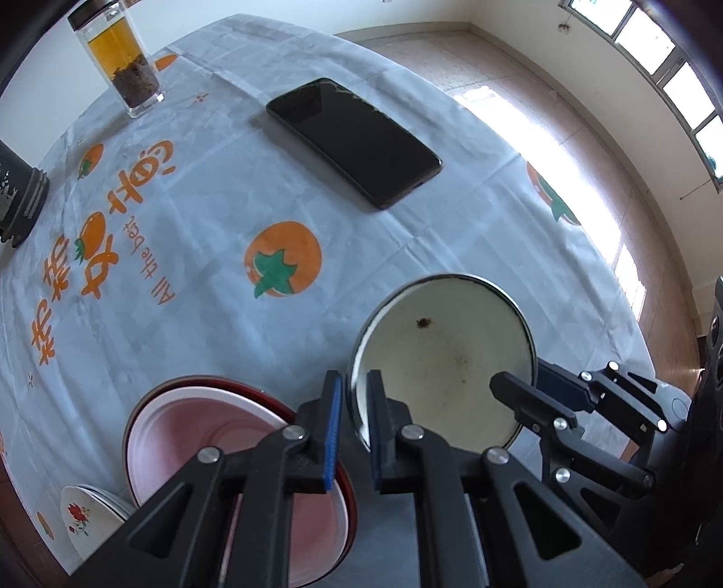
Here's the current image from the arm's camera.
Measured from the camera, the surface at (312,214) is 19cm away.
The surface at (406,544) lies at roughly 15cm from the camera.
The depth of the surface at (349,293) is 18cm.
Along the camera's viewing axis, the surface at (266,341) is 17cm out.
